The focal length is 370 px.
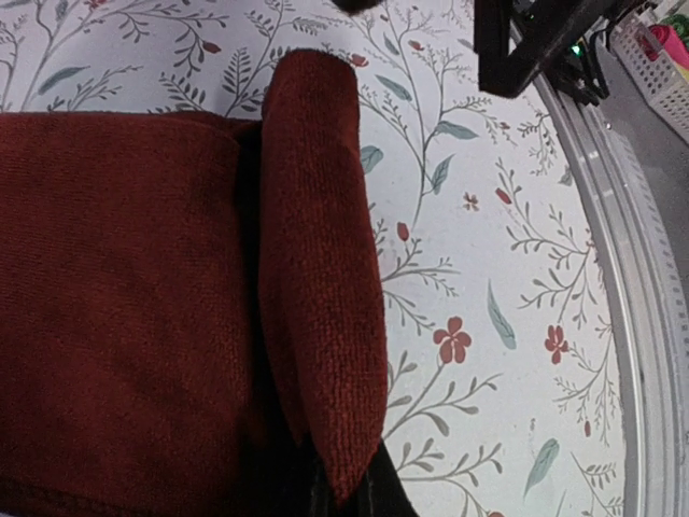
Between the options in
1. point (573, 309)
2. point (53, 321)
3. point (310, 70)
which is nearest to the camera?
point (53, 321)

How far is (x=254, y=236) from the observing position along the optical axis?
0.379 feet

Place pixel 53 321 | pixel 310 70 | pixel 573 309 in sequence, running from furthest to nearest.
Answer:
pixel 573 309 → pixel 310 70 → pixel 53 321

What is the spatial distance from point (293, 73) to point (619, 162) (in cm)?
30.4

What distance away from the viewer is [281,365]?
0.09 meters

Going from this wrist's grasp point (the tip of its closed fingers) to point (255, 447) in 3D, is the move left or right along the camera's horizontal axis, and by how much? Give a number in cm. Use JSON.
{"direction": "left", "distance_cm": 2.5}

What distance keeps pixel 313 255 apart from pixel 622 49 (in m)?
0.70

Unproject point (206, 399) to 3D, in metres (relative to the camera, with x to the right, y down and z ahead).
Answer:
(-0.037, 0.040, 0.091)

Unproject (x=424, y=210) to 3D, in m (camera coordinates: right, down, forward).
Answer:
(0.036, -0.018, 0.156)

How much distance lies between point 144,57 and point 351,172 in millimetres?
130

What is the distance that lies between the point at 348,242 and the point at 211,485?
3.01 inches

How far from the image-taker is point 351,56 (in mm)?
185

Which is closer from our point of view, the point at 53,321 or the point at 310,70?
the point at 53,321

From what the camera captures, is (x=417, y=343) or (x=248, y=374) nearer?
(x=248, y=374)

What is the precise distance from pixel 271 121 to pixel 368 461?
0.310ft

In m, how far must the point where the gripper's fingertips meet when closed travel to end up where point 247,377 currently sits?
0.03

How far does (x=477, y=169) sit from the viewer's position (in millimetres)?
179

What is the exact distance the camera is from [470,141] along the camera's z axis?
0.19 metres

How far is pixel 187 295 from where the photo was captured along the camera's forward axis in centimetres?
10.0

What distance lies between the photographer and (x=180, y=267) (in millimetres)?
102

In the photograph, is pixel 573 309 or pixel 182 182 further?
pixel 573 309

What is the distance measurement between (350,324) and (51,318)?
0.282ft

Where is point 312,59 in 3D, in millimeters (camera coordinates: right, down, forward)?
(-9, -61, 105)

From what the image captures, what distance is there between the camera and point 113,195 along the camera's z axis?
3.98 inches

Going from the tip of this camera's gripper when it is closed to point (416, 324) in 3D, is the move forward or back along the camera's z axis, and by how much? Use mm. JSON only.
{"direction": "forward", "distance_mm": 39}

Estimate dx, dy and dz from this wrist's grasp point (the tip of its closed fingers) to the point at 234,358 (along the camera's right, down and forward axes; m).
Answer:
(-0.031, -0.022, 0.005)

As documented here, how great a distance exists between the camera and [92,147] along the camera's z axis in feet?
0.34
